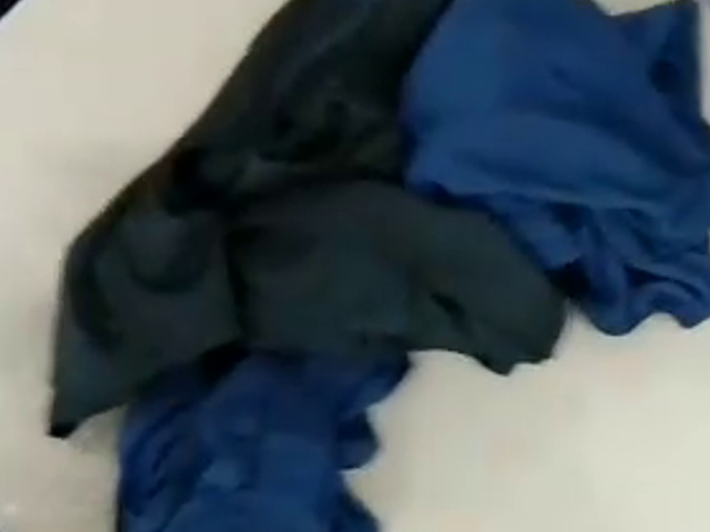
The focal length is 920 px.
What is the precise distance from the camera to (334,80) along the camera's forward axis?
1.592 ft

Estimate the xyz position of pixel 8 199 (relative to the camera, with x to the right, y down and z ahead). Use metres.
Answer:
(-0.213, -0.044, 0.545)

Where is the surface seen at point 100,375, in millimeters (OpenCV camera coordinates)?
(-132, 57, 466)

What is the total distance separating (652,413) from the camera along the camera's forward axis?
58.9cm

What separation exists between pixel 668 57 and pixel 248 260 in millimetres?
288

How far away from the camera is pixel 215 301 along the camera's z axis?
458 millimetres

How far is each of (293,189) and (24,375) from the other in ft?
0.728

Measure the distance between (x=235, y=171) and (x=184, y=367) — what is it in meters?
0.110

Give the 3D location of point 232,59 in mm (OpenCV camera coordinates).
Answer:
(-71, -126, 549)

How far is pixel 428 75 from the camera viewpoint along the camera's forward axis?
485mm

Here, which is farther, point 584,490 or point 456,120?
point 584,490

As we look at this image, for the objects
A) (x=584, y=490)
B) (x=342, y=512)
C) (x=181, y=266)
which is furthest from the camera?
(x=584, y=490)

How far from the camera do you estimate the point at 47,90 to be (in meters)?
0.541

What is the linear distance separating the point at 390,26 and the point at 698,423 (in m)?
0.333

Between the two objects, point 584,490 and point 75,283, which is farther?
point 584,490

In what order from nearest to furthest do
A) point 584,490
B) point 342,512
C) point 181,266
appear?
point 181,266 → point 342,512 → point 584,490

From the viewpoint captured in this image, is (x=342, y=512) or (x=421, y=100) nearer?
(x=421, y=100)

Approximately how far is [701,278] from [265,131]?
256 millimetres

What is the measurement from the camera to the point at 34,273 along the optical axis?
0.550m

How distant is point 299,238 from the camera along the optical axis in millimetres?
471

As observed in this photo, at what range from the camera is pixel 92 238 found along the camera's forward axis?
0.485 meters

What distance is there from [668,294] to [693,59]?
15.4cm

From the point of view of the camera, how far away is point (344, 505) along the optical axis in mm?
526
